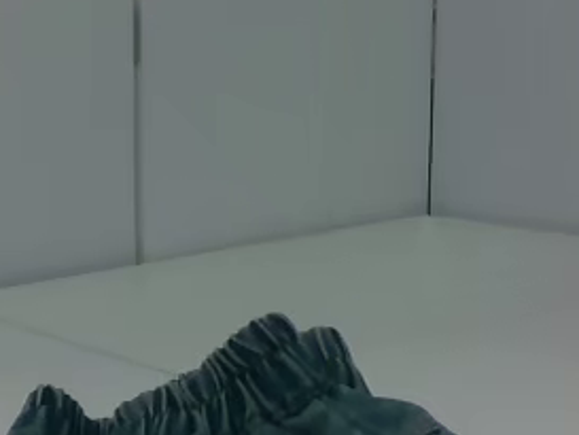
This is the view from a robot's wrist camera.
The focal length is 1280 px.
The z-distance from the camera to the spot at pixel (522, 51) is 125.8cm.
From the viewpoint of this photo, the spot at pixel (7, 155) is 98.8cm away.
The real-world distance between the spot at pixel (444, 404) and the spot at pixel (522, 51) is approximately 60.7cm.
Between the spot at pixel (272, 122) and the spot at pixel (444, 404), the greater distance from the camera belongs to the spot at pixel (272, 122).
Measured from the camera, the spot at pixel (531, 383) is 77.6cm away.
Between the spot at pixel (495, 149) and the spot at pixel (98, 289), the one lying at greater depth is the spot at pixel (495, 149).
